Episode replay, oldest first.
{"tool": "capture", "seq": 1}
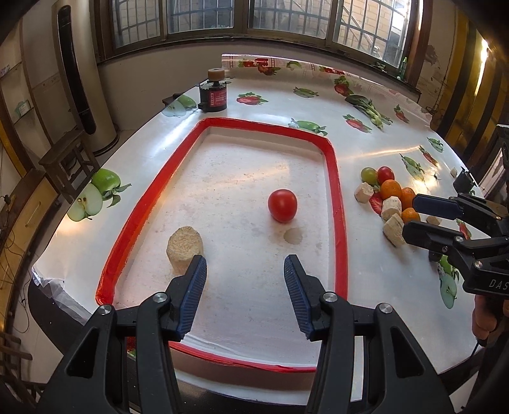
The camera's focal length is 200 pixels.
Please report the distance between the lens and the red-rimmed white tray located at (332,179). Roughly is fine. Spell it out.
twenty-four centimetres

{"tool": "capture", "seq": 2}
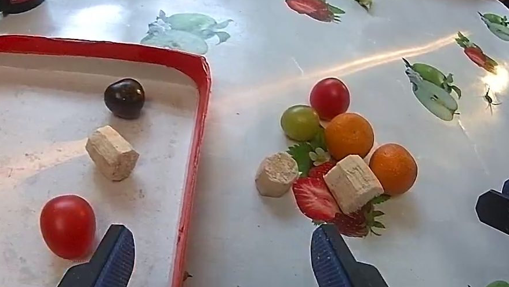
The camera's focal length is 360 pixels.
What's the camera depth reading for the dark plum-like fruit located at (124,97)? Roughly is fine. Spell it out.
twenty-four centimetres

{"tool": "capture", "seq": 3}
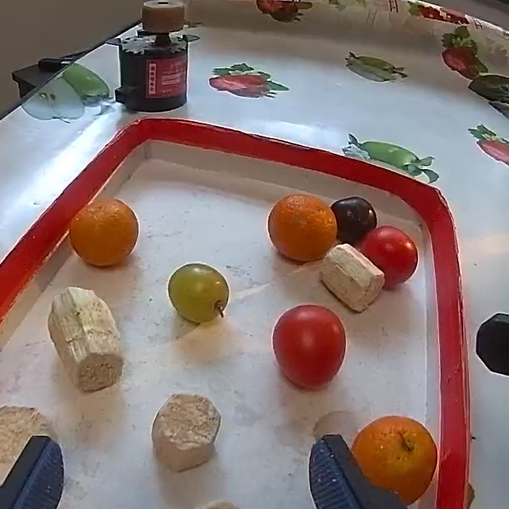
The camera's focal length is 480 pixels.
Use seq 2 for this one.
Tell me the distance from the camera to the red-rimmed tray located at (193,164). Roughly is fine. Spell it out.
twenty-two centimetres

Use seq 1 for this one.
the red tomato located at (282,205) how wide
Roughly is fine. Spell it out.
three centimetres

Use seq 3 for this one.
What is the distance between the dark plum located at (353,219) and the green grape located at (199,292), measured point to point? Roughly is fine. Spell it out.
eleven centimetres

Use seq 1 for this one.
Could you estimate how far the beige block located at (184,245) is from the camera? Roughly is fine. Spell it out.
sixteen centimetres

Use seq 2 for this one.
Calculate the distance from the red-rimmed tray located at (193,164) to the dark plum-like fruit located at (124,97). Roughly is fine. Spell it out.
seven centimetres

